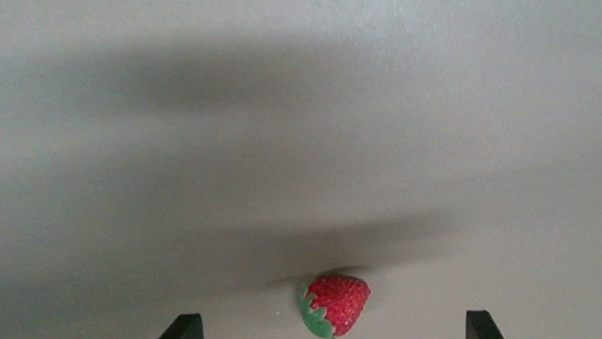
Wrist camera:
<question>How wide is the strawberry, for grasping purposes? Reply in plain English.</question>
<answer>About 1.3 in.</answer>
